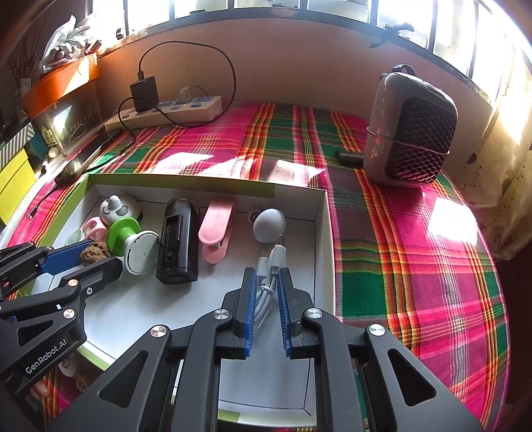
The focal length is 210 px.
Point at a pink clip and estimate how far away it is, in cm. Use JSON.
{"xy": [216, 225], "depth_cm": 13.2}
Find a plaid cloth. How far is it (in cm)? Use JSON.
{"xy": [433, 288], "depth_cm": 12.7}
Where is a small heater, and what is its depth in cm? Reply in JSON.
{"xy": [412, 122], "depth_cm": 14.0}
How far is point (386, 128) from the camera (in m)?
0.157
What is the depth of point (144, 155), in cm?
23.4
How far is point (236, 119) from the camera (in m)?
0.308
